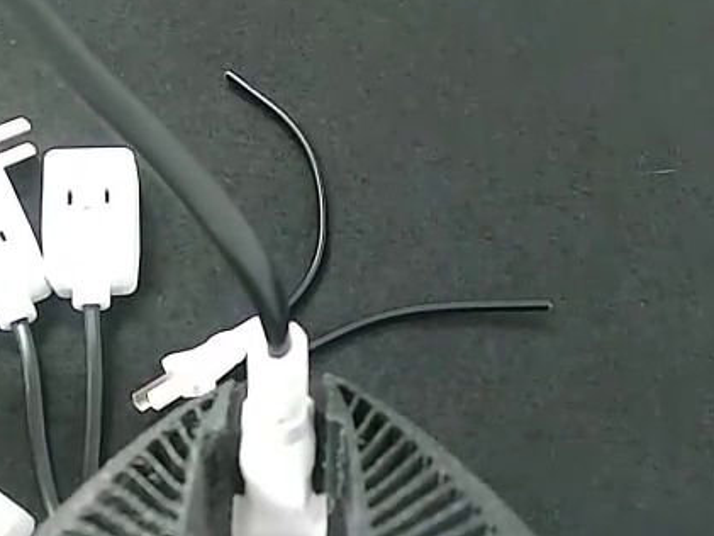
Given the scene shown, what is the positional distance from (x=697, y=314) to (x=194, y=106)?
0.20 meters

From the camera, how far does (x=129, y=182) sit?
255 millimetres

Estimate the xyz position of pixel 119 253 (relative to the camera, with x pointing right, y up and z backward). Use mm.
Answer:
(-76, 5, -244)

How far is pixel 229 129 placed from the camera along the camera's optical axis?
0.30 metres

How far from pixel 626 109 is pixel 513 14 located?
0.07m

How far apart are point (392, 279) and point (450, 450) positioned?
6.4 centimetres

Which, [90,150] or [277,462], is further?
[90,150]

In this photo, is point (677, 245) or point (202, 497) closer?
point (202, 497)

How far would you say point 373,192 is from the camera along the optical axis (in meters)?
0.29

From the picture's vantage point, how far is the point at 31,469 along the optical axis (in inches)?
8.80

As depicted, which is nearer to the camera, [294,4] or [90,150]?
[90,150]

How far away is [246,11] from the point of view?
33.1 centimetres

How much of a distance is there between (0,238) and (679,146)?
26.1 cm

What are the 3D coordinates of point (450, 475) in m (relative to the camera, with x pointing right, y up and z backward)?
(0.013, -0.028, -0.104)

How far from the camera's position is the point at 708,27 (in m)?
0.36

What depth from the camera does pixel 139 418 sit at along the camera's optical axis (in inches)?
9.26

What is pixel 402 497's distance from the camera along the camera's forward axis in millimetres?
101

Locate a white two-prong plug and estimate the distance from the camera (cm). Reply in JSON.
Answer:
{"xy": [277, 492], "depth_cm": 12.4}
